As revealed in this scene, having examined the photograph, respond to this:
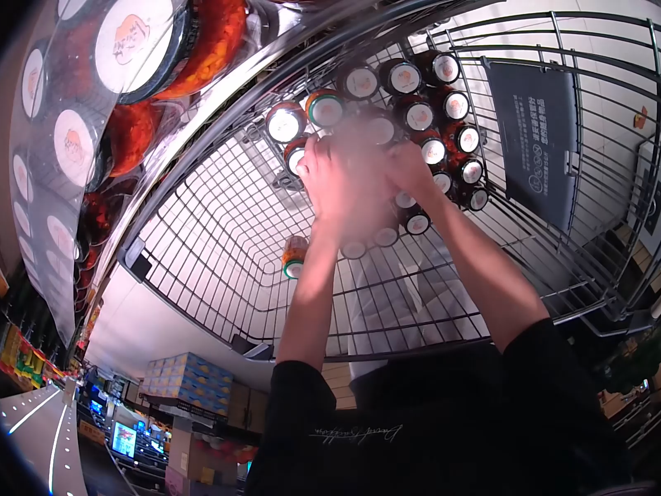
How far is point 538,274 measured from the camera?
0.352 m

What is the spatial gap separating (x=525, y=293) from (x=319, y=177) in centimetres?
33.3

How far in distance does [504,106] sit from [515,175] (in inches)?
5.24

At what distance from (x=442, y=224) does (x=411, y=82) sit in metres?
0.237

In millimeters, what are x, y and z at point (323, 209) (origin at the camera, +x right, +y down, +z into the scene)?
(-11, -63, 410)

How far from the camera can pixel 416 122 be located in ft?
1.249

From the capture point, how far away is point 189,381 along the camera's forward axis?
2.579 metres

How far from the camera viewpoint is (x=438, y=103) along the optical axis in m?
0.400

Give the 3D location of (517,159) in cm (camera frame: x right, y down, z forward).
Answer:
(30.6, -14.7, 31.7)

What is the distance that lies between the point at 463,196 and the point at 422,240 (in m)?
0.139

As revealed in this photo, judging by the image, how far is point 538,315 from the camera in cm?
19.3

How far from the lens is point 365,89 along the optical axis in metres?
0.335

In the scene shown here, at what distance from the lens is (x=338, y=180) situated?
400 millimetres

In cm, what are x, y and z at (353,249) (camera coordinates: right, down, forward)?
(4.9, 0.2, 55.6)

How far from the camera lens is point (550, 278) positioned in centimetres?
33.3

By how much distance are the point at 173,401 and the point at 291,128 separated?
11.762 feet

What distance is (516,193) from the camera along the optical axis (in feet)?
1.231
